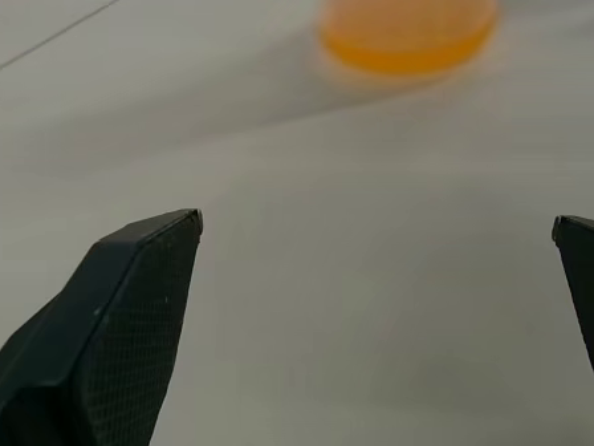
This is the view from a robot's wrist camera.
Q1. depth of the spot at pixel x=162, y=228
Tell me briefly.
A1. Approximately 8cm.

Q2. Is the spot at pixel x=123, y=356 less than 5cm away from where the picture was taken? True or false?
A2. False

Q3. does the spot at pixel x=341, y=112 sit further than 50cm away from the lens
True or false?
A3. False

